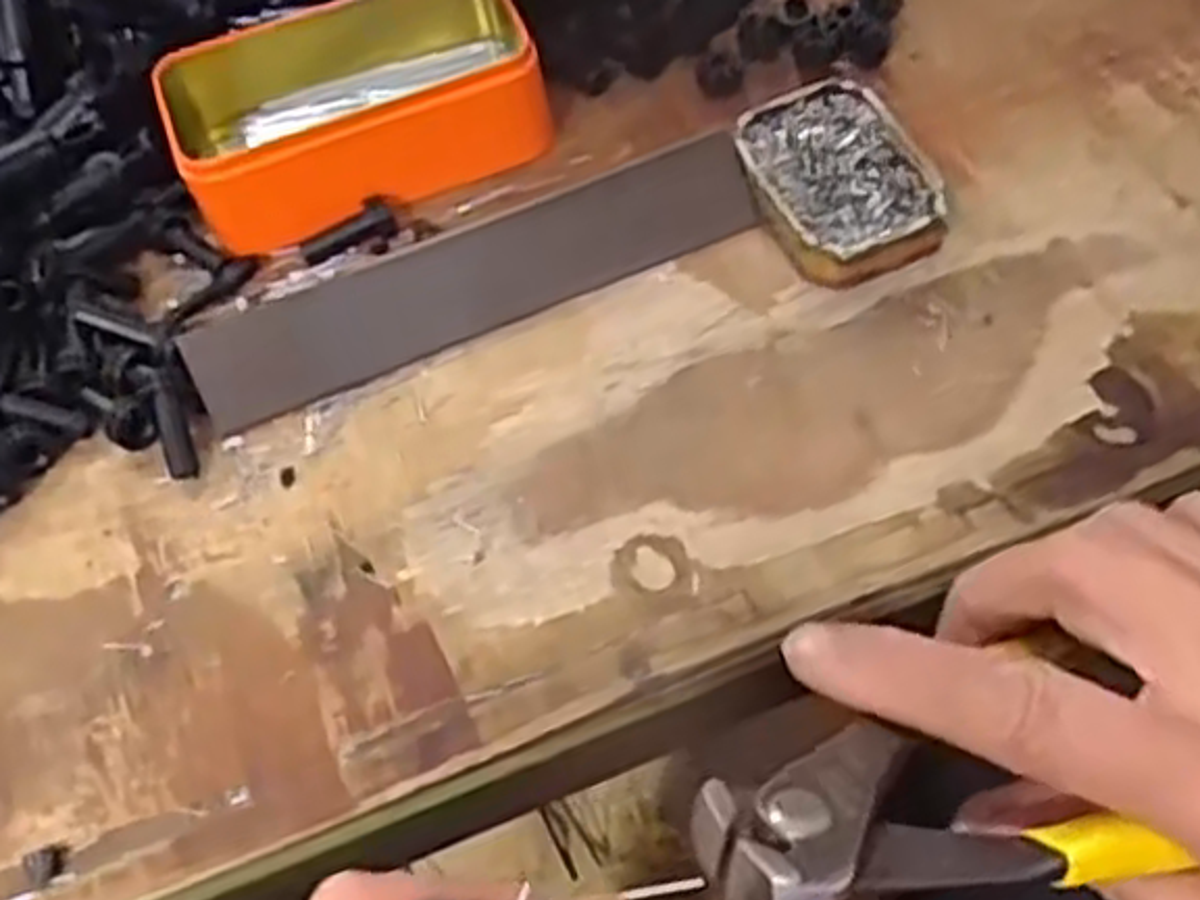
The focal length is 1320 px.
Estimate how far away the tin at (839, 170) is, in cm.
51.3
